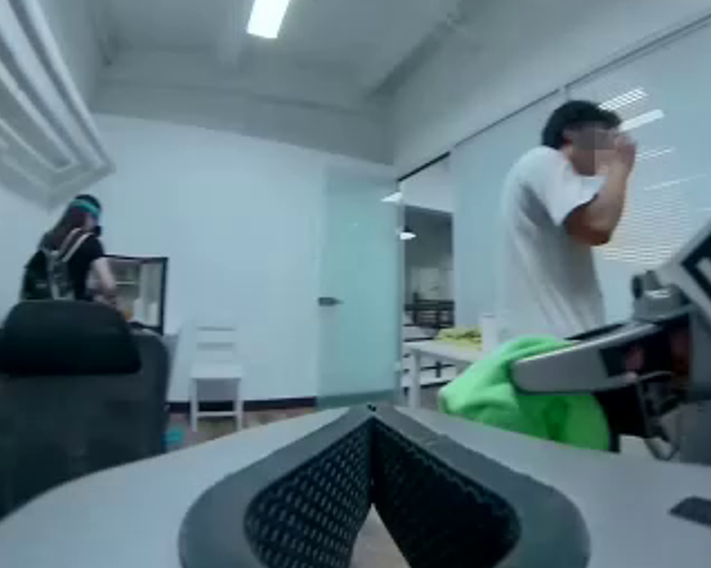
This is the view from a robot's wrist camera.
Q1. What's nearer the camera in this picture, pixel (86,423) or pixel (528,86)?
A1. That would be pixel (86,423).

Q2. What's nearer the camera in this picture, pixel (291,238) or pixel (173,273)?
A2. That would be pixel (173,273).

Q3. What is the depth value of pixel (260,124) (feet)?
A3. Around 10.0 ft.

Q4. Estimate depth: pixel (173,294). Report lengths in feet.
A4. It's roughly 8.9 ft from the lens.

